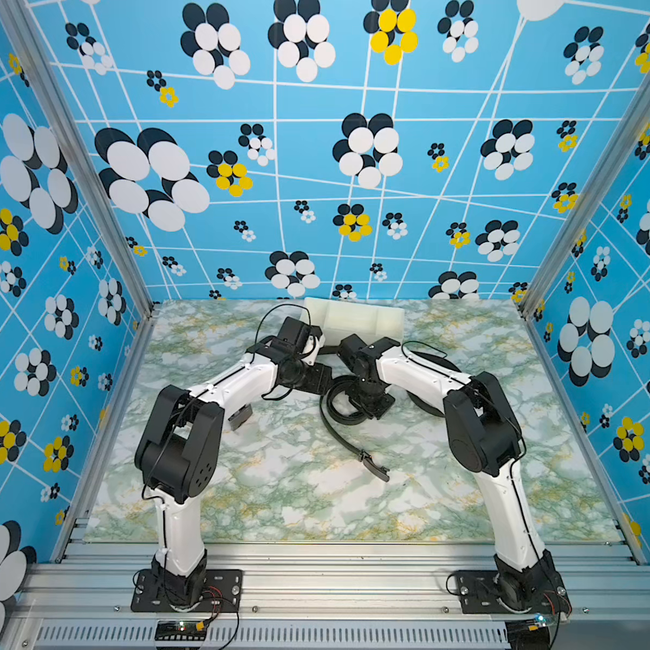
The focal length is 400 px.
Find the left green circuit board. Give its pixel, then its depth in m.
(166, 630), 0.732 m
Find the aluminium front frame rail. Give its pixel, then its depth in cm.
(293, 597), 75.6 cm
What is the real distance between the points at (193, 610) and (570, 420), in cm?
97.9
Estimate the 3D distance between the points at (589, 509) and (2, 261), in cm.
124.8
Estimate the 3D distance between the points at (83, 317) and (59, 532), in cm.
48.1
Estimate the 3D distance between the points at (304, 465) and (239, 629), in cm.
32.7
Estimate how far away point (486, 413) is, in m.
0.627
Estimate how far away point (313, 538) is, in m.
0.816
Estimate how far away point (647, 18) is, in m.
0.720
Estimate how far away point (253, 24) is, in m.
0.732
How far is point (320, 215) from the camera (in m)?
1.030
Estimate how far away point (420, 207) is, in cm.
101.3
